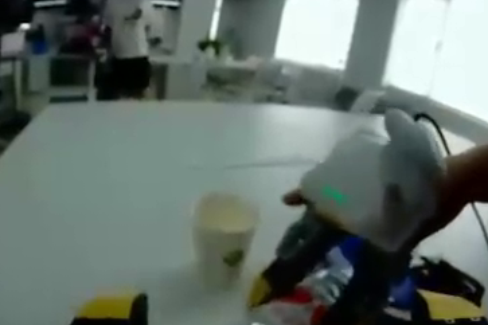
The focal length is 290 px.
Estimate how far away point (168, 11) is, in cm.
475.4
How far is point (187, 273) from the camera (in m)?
0.292
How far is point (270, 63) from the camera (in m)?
2.821
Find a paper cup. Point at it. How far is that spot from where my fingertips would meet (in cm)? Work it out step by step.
Where the fingertips would meet: pixel (272, 286), depth ≈ 12.4 cm
Paper cup: pixel (226, 218), depth ≈ 29.1 cm
Ahead = object depth - fingertip depth = 29.1 - 12.4 = 16.7 cm
Right of the fingertips ≈ -5.1 cm
Down from the fingertips ≈ -0.7 cm
Total distance = √(ahead² + right² + down²) = √(16.7² + (-5.1)² + (-0.7)²) = 17.5 cm
